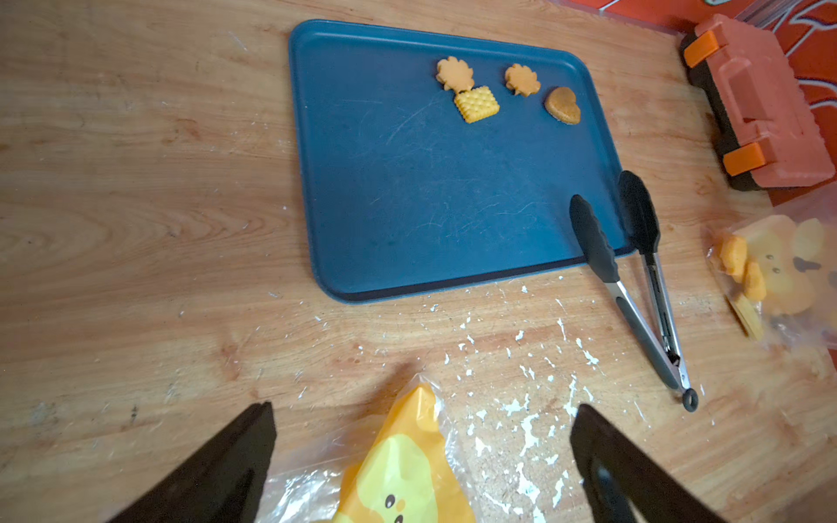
The gap between the jaw tips and the blue tray at (408,203) is about 213mm.
